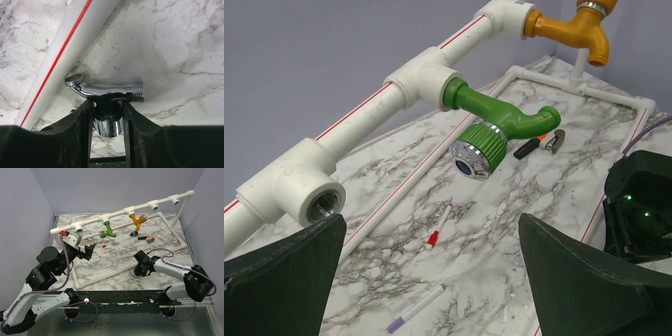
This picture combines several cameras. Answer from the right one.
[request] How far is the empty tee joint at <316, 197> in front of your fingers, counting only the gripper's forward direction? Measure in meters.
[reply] Estimated 0.037 m.
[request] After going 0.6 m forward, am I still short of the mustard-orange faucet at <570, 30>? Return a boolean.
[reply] False
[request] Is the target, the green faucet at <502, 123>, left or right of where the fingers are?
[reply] Right, judging by the image.
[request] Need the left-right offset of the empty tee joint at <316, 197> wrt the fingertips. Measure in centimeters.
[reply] Close to 7.9 cm left.
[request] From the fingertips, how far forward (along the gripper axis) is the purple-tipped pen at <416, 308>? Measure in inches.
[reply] Around 3.1 in to go.
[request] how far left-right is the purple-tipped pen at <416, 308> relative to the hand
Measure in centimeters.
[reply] Best guess: 4.3 cm left.
